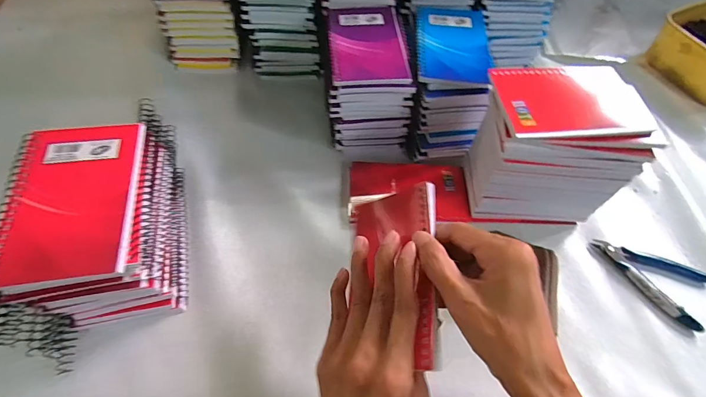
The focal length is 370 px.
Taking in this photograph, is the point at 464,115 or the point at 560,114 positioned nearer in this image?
the point at 560,114

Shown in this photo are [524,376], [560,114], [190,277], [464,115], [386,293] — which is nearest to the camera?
[524,376]

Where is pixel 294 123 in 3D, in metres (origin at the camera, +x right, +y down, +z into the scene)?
(-0.076, -0.099, 0.497)

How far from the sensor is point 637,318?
0.371 metres

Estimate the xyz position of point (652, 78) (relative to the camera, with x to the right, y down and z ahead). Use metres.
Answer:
(0.476, -0.190, 0.578)

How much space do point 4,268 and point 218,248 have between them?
6.54 inches

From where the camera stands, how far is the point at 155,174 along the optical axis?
13.34 inches

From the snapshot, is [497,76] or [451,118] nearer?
[497,76]

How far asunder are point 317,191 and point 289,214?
0.043 m

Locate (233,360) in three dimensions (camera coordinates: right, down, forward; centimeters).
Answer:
(-10.4, 14.2, 33.2)

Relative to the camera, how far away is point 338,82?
0.383 metres

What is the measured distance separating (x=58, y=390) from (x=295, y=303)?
0.201 m

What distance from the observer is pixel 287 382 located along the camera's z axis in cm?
32.6

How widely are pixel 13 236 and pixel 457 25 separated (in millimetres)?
461

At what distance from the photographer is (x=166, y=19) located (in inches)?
19.14

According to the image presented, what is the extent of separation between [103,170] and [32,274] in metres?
0.084

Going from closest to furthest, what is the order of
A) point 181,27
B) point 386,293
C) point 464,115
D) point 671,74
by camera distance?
point 386,293, point 464,115, point 181,27, point 671,74

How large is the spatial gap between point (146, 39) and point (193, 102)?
15.4 centimetres

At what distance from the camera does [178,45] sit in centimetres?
51.7

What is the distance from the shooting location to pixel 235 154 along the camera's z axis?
1.523 ft

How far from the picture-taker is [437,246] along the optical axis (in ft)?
0.818

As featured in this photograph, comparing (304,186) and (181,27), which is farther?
(181,27)

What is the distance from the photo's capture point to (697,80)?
54.1 centimetres
